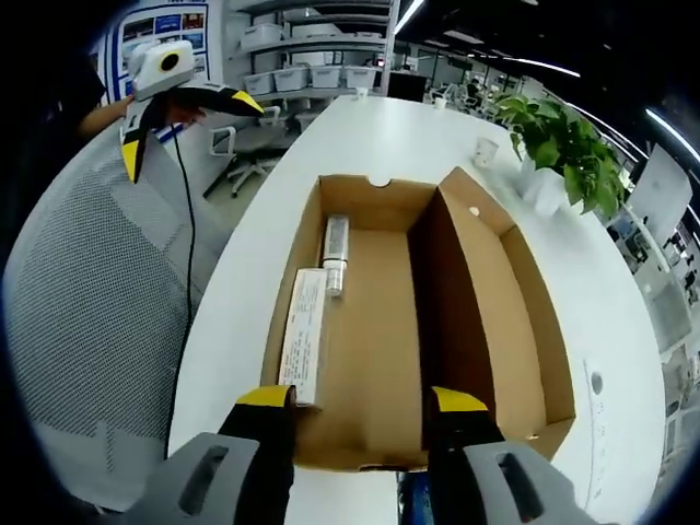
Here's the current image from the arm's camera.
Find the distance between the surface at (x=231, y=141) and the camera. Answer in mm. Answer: Roughly 1178 mm
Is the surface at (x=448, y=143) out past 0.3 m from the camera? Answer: Yes
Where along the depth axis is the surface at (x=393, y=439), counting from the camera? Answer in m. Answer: Roughly 0.178 m
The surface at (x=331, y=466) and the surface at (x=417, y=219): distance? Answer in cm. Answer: Roughly 30.3 cm
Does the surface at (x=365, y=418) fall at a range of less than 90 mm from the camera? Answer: No
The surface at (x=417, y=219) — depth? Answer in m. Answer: Roughly 0.312 m
